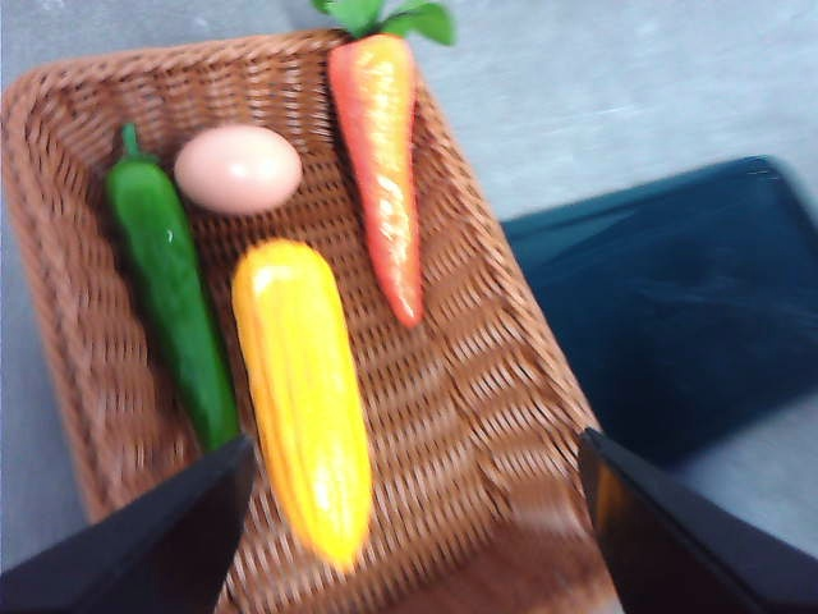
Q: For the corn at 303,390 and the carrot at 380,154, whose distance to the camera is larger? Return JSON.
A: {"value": "carrot"}
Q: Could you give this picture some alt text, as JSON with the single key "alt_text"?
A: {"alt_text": "A brown woven basket holding a green chili pepper, a pinkish egg, a ridged yellow vegetable and an orange carrot, with dark gripper fingers at the bottom edge."}
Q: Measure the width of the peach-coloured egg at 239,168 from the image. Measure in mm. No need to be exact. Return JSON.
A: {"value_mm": 43}
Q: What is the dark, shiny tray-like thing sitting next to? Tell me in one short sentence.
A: It is next to the brown woven basket.
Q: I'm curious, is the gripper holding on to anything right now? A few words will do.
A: No, nothing is gripped.
